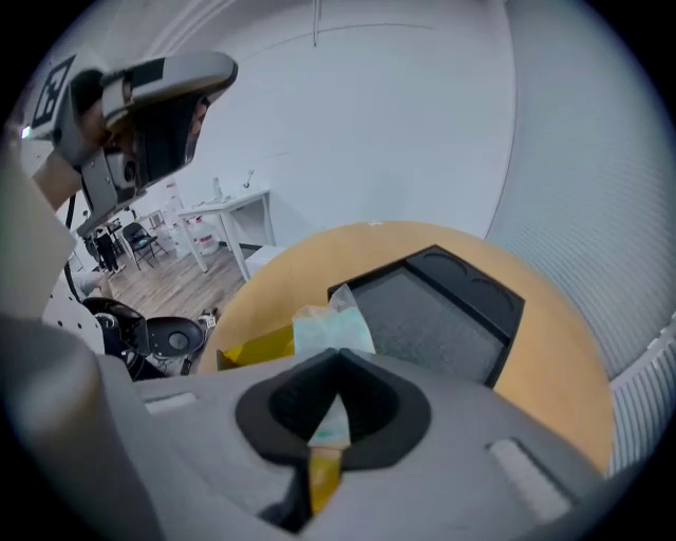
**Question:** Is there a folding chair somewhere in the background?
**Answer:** Yes, there's a dark chair in the background on the left.

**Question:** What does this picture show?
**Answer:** A fisheye gripper view of a round wooden table holding a black tray, a yellow item and a thin whitish translucent piece, with a room behind.

**Question:** Which is closer: the spot at pixel [294, 124], the yellow container at [254, 344]? Tell me briefly.
**Answer:** The yellow container at [254, 344], it seems.

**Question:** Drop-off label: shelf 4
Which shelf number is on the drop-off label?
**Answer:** The label says shelf 4.

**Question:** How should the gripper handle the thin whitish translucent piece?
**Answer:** Pinch gently, avoid crumpling it.

